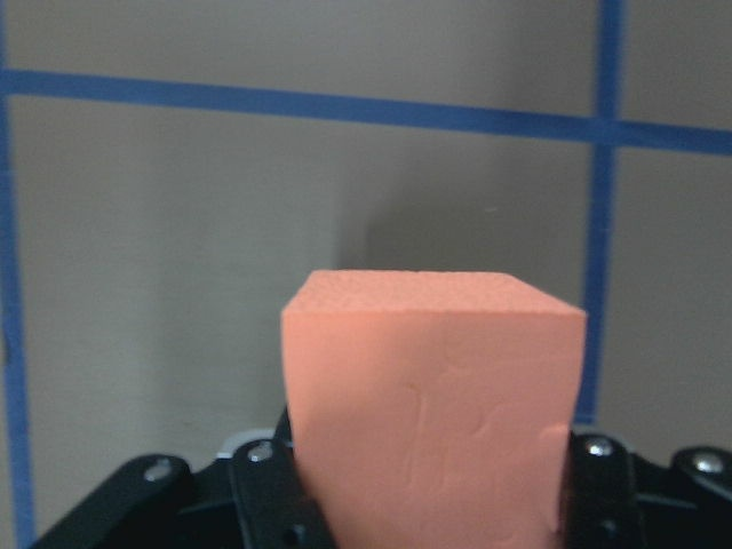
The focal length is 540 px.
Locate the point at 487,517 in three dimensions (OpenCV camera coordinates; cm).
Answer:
(2.4, 5.3, 11.5)

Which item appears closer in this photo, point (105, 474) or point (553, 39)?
point (553, 39)

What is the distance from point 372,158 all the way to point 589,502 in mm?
159

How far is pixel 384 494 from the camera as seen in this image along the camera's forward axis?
11.5 cm

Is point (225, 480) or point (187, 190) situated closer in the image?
point (225, 480)

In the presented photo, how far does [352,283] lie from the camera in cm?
14.3

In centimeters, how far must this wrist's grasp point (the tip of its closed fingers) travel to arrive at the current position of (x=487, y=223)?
9.1

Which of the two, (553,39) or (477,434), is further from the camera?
(553,39)

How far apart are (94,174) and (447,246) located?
0.147 m

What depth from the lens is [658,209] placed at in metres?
0.218

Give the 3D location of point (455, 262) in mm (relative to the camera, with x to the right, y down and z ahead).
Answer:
(33, -4, 221)

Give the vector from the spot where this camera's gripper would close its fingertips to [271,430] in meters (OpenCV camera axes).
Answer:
(-0.056, 0.029, 0.070)

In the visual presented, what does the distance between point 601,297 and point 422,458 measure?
141 millimetres

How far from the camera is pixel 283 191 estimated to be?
218mm

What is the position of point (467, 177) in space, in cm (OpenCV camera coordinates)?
(3.7, -3.9, 21.7)

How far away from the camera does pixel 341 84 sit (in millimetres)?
213

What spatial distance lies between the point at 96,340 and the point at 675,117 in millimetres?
255

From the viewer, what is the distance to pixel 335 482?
114 mm

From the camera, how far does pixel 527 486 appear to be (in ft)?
0.371

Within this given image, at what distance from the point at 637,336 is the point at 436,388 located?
0.489ft

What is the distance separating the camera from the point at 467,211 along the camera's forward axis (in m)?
0.218

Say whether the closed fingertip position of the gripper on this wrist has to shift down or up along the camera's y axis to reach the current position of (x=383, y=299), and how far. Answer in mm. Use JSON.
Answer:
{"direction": "up", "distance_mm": 33}

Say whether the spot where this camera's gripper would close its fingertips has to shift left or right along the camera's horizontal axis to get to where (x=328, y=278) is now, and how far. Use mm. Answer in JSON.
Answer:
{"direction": "left", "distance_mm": 24}

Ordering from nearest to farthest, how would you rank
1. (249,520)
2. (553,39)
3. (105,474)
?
(249,520), (553,39), (105,474)

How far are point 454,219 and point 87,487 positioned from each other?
0.644 feet

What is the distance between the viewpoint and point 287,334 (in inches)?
4.32

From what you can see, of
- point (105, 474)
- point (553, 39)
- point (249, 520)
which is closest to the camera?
point (249, 520)
